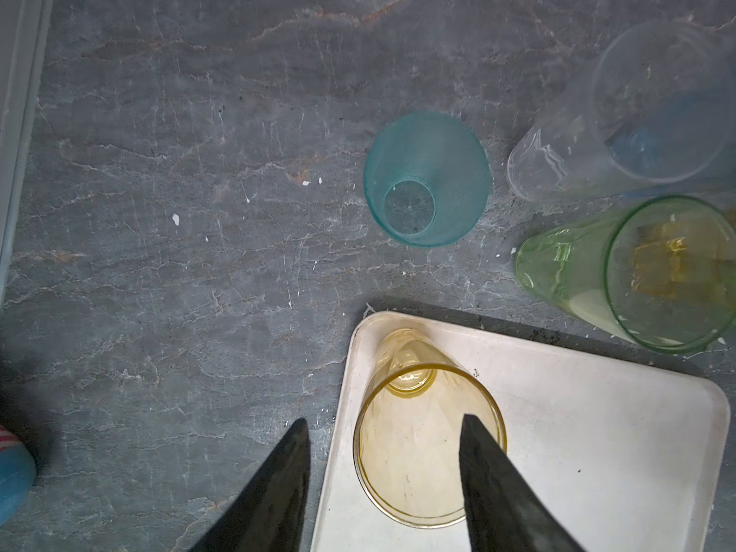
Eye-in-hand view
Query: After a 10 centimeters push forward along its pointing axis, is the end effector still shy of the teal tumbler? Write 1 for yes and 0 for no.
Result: 1
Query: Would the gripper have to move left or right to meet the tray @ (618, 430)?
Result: right
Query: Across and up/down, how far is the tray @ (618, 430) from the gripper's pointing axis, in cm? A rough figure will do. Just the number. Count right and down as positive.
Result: [23, 19]
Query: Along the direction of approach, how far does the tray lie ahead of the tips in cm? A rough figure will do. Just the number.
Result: 15
